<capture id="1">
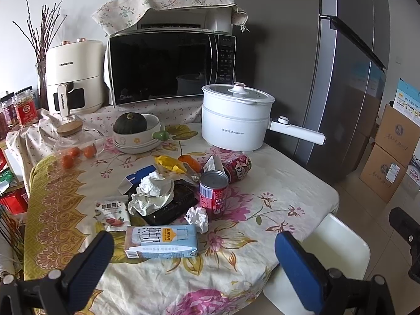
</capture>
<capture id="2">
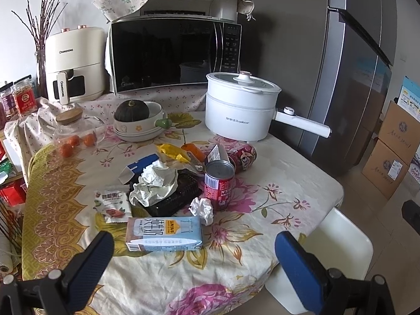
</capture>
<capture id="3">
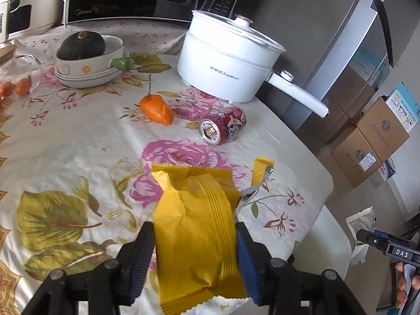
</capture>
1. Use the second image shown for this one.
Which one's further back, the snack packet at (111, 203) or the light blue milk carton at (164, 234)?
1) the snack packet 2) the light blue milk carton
1
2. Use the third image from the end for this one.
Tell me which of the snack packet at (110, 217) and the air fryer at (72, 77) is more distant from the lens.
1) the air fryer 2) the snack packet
1
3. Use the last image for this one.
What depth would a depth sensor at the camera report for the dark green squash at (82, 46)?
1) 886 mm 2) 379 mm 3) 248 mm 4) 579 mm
3
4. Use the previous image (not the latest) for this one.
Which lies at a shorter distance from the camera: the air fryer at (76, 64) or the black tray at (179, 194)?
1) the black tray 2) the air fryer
1
